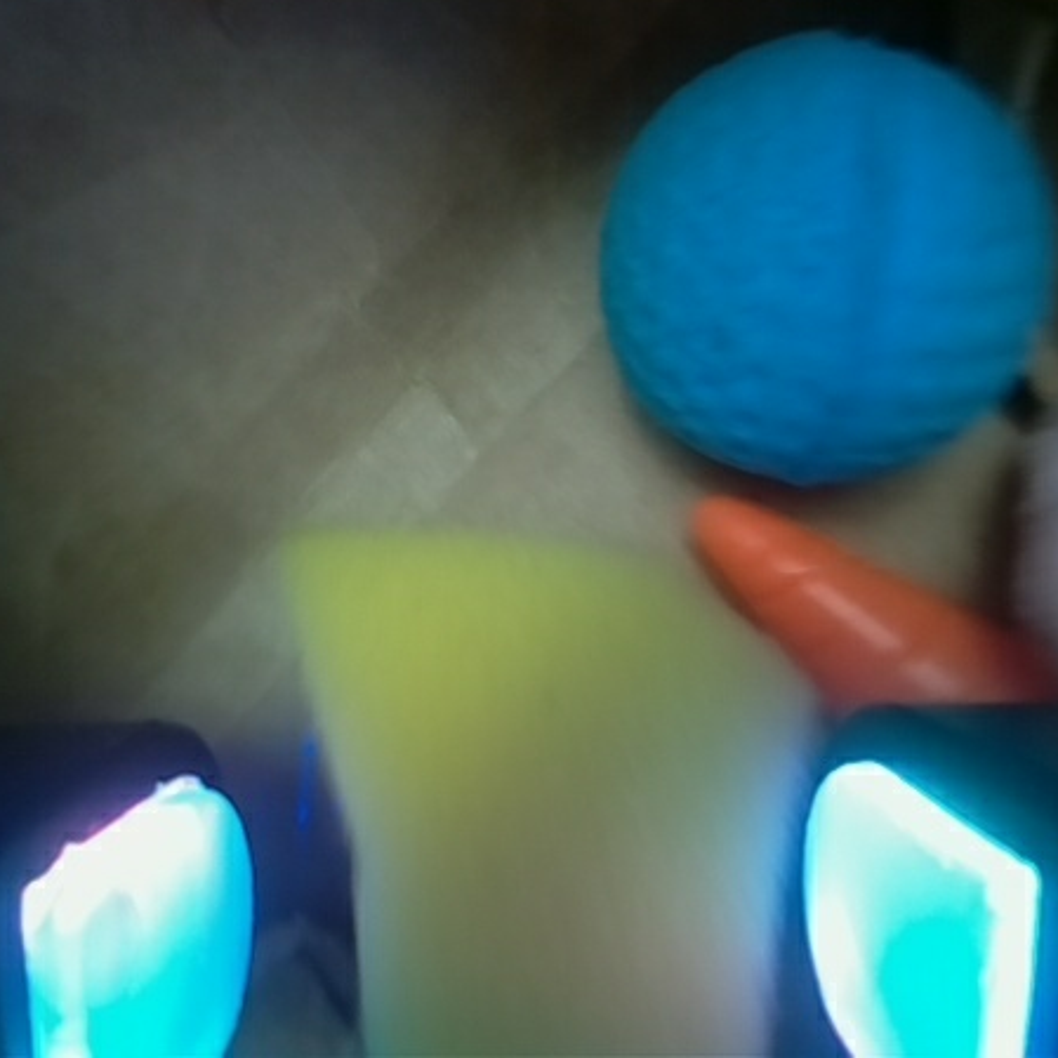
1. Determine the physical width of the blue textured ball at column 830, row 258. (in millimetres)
around 37 millimetres
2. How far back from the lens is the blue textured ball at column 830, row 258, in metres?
around 0.056 metres
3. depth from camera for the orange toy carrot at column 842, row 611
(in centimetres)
around 7.3 centimetres
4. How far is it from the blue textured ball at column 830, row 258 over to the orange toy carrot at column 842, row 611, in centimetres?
around 3.4 centimetres
